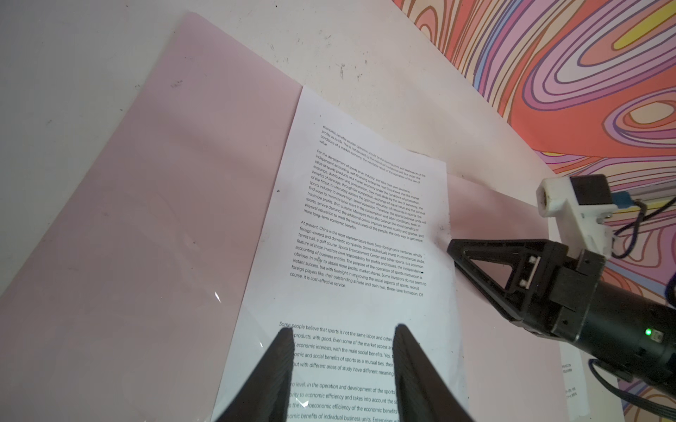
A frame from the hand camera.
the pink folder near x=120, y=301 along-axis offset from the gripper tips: 4.7cm.
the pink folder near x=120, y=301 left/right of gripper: Left.
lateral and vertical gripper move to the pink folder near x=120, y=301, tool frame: Left: 13.6cm, down: 2.7cm.
